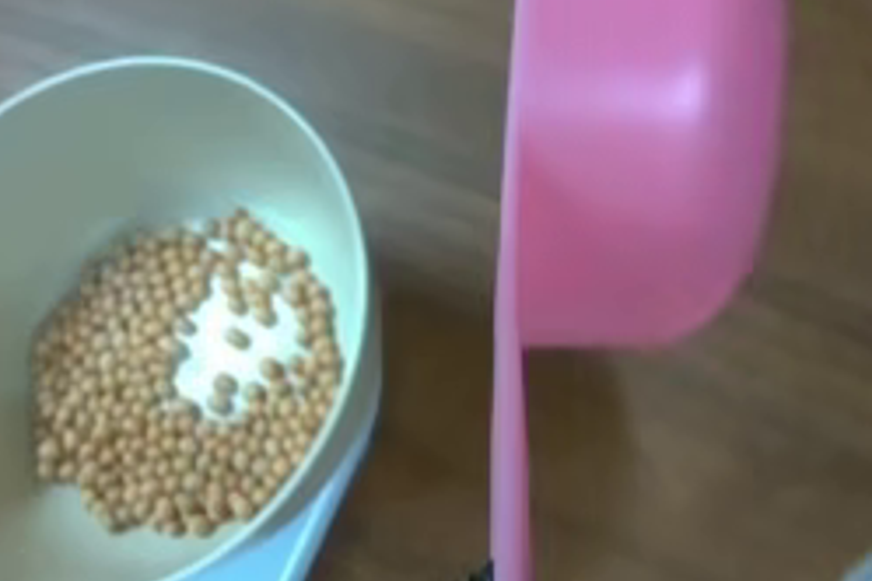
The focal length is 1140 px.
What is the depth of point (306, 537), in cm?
38.2
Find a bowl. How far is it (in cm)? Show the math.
Pixel: (145, 141)
Opposite edges: (21, 95), (192, 573)
Apparent span = sqrt((192 - 21)**2 + (573 - 95)**2) = 508 px
Physical span ~ 16.3 cm
Distance from the camera = focal length * physical span / apparent span = 1140 * 16.3 / 508 = 36.6 cm
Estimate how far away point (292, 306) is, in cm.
38.5
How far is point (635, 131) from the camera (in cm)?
12.9
